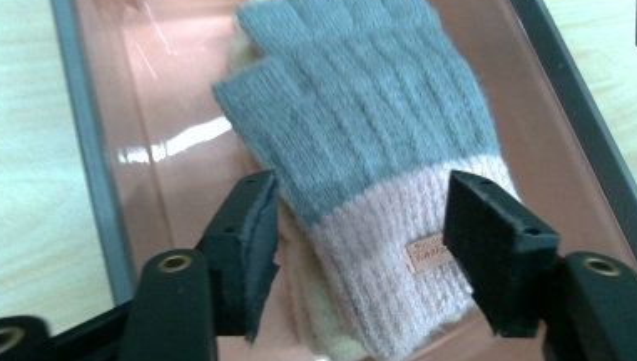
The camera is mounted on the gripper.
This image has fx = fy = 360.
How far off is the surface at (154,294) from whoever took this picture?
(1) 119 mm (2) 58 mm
2
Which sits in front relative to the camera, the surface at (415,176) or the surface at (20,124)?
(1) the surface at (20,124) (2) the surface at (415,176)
2
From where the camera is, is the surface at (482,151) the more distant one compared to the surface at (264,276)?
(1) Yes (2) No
1
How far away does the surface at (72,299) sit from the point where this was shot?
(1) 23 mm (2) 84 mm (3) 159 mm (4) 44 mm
3
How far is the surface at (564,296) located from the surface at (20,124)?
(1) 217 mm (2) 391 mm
1
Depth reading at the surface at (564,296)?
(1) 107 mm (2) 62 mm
2
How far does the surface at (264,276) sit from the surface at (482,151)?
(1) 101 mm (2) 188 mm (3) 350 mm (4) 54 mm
1
